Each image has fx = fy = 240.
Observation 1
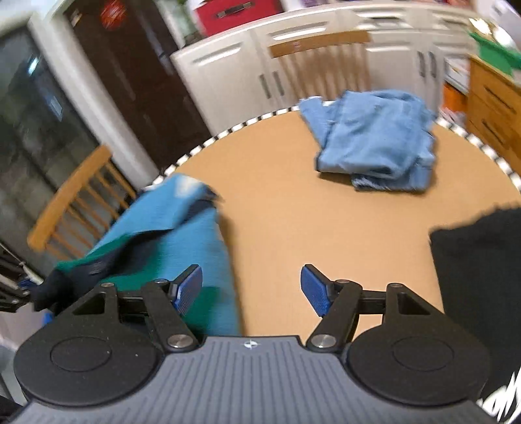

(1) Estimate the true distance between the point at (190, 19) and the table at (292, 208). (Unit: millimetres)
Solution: roughly 1194 mm
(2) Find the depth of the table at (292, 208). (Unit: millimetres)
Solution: roughly 359 mm
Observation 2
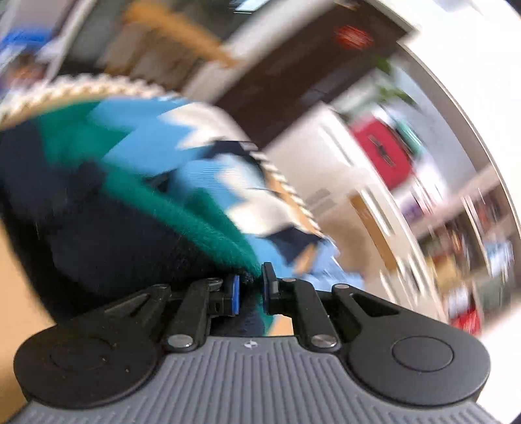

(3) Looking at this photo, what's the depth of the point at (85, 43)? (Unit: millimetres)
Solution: roughly 1102 mm
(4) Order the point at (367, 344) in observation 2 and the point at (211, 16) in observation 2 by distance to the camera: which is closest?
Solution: the point at (367, 344) in observation 2
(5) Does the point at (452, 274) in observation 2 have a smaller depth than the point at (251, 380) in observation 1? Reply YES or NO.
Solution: NO
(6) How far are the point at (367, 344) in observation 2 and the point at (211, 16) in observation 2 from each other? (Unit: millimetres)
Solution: roughly 2167 mm
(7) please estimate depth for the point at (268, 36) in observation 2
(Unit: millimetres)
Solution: roughly 1635 mm
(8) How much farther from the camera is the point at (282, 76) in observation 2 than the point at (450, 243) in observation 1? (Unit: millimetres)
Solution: 1525 mm
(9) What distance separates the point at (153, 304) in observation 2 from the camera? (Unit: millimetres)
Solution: roughly 73 mm
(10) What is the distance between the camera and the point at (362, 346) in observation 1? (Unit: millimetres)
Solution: roughly 52 mm
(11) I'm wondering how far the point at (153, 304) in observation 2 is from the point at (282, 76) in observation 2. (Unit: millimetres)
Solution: roughly 2057 mm
